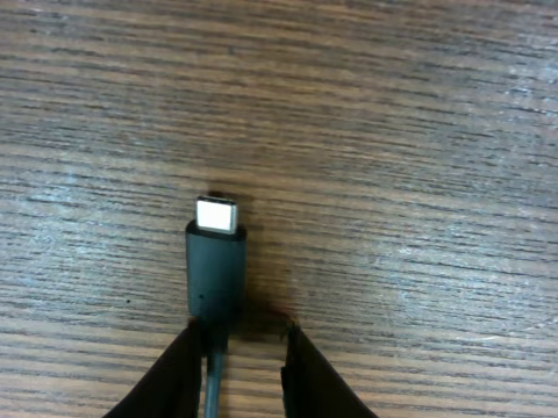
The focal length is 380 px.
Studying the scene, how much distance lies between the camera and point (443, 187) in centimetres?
7.6

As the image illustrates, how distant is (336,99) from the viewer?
2.65 inches

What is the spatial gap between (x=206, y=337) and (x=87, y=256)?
0.110 ft

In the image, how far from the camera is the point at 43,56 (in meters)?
0.061

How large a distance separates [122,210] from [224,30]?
0.041 m

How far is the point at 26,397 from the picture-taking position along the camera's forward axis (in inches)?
4.05

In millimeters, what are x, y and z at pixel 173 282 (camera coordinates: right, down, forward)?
(-24, 17, 85)

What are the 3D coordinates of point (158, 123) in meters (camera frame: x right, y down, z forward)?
(-0.022, -0.016, 0.067)

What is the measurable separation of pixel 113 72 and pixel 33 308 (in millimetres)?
63

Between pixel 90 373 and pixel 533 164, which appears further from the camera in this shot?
pixel 90 373

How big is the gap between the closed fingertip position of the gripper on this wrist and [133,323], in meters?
0.028

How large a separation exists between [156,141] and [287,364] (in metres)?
0.060

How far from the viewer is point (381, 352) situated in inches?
3.86

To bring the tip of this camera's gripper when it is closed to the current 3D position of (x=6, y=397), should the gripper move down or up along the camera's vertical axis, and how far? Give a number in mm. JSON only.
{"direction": "down", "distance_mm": 21}

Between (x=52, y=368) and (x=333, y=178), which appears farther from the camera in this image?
(x=52, y=368)

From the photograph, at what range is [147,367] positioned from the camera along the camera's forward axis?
3.86 inches

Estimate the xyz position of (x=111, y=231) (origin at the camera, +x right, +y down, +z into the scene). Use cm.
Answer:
(-3.6, 0.5, 7.8)

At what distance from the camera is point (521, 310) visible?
0.305 ft

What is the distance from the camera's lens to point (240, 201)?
0.076 meters

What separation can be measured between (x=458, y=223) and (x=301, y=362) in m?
0.043

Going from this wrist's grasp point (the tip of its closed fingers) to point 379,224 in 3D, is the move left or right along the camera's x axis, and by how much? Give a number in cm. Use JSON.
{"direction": "right", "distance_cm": 3.0}

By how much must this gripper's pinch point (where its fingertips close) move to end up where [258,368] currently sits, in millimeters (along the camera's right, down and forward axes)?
(4, 7, 4)

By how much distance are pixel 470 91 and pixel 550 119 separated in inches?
0.63

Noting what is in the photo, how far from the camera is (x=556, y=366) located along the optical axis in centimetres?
10.3

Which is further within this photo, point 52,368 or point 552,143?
point 52,368
